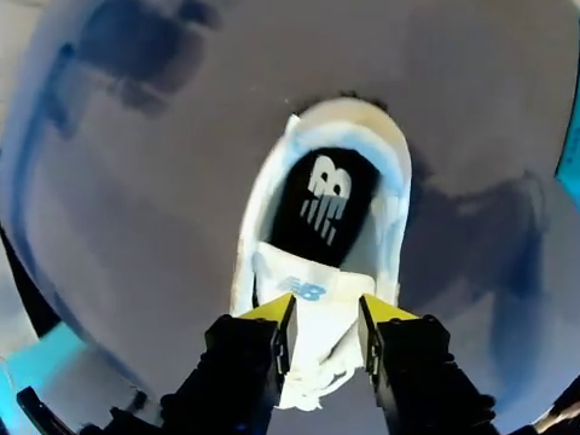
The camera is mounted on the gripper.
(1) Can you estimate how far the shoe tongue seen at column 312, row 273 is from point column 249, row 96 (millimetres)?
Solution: about 158 mm
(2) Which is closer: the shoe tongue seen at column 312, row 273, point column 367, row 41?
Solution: the shoe tongue seen at column 312, row 273
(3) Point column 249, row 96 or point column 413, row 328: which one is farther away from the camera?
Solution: point column 249, row 96
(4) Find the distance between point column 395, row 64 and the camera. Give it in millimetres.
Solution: about 174 mm
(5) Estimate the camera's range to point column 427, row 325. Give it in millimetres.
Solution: about 77 mm
